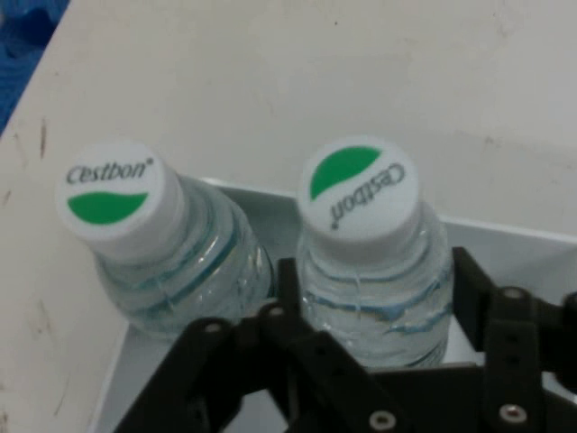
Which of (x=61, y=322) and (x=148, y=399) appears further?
(x=61, y=322)

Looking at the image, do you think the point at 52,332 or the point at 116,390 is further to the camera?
the point at 52,332

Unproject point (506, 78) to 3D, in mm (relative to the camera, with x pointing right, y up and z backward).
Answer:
(142, 90, -360)

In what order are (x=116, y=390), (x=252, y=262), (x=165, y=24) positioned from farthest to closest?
(x=165, y=24)
(x=116, y=390)
(x=252, y=262)

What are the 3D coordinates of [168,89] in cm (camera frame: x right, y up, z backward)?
(-8.7, 9.0, -39.3)

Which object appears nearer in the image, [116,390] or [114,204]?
[114,204]

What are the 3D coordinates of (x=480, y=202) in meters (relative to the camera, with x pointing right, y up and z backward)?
(0.116, 0.008, -0.333)

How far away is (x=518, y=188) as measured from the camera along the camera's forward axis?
33.3cm

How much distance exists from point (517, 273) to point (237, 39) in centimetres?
25.2

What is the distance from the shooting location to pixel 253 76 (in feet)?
1.270

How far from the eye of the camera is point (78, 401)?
32.0 centimetres

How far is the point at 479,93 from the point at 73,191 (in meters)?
0.290

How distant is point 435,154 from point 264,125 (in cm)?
11.4

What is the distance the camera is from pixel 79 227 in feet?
0.467

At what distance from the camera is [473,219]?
1.082ft

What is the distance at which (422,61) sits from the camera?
14.70 inches

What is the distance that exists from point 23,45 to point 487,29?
1.314ft

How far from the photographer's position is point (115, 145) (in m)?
0.149

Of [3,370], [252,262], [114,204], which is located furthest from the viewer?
[3,370]

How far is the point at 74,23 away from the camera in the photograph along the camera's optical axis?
1.397ft

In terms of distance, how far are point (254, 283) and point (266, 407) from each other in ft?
0.432

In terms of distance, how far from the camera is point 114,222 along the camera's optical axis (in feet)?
0.463
